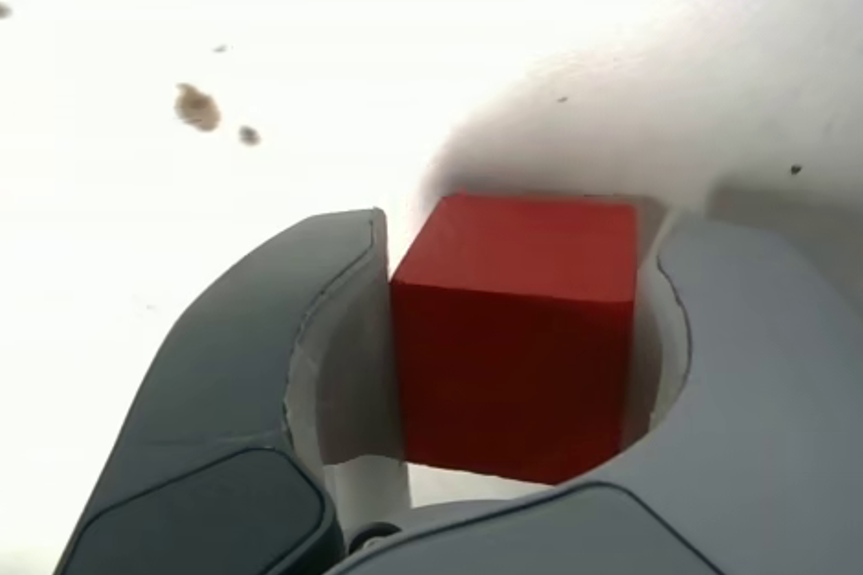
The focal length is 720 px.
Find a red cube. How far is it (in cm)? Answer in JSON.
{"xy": [531, 386], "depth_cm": 12.2}
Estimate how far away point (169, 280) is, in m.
0.20
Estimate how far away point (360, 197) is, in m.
0.17
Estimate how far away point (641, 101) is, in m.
0.14
